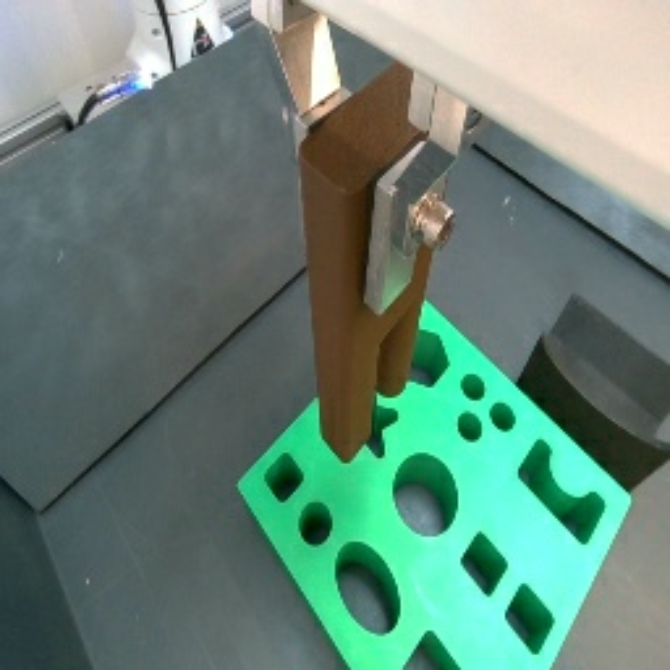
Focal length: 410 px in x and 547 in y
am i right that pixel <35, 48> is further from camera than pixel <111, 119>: yes
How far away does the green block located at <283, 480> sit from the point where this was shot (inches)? around 14.8 inches
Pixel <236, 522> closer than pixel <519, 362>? yes
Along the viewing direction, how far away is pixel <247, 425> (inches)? around 16.6 inches
